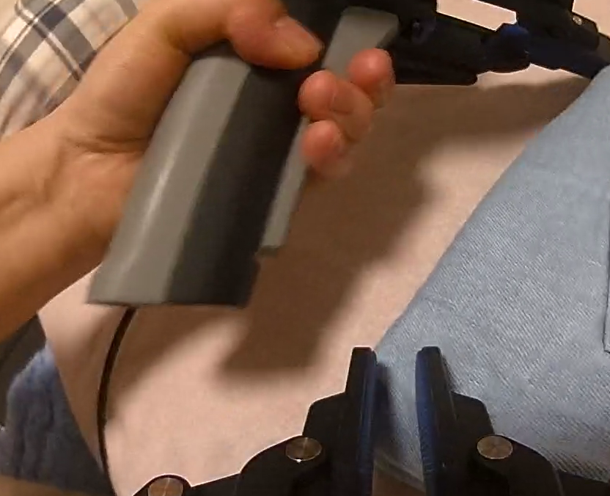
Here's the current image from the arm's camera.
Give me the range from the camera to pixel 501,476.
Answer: 6.5 centimetres
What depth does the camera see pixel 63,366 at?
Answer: 20.8 centimetres
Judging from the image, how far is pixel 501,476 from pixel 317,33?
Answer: 11.7 centimetres
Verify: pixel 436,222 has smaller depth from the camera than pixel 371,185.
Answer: yes
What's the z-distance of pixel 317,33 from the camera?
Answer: 11.7 centimetres
